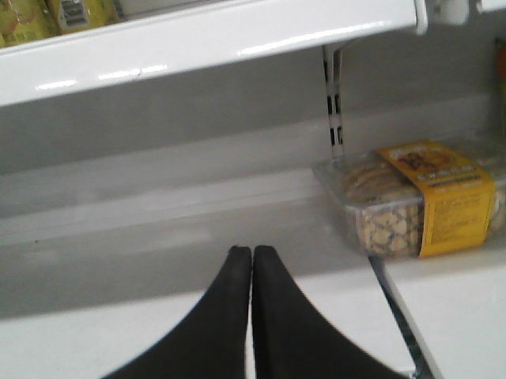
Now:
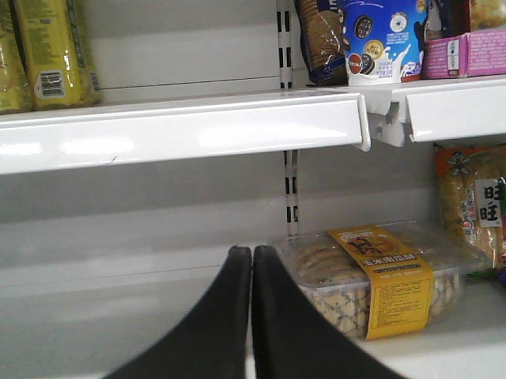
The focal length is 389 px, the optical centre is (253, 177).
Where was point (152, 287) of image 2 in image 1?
[201, 217]
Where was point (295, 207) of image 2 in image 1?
[339, 128]
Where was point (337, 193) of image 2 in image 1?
[384, 110]
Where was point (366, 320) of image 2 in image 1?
[419, 237]
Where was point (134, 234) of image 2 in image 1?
[178, 166]
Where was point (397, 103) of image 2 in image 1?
out of view
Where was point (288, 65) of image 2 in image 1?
out of view
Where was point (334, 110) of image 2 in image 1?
out of view
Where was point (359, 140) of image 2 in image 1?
[413, 22]
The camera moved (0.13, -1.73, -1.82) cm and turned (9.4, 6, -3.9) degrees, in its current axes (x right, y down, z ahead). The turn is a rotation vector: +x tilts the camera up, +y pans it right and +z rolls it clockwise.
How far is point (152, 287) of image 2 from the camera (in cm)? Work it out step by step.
Same point in image 1: (201, 217)
Lens distortion: small
Corrected for the turn = (201, 217) rotated by (-9.4, -6, 3.9) degrees = (151, 279)
Parallax in y = 279 - 287 = -8 px, too small to triangulate
Estimated depth ≈ 62.7 cm
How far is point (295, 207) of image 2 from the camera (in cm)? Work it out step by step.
Same point in image 1: (339, 128)
Lens distortion: small
Corrected for the turn = (339, 128) rotated by (-9.4, -6, 3.9) degrees = (298, 197)
Parallax in y = 197 - 207 = -10 px
Pixels from centre = 197 - 177 = 20 px
Depth = (focal length · move down - pixels from centre · move ahead) / parallax = (389 · (-1.73) - 20 · (-1.82)) / (-10) = (-672.97 - (-36.4)) / (-10) = -636.57 / (-10) = 63.7 cm
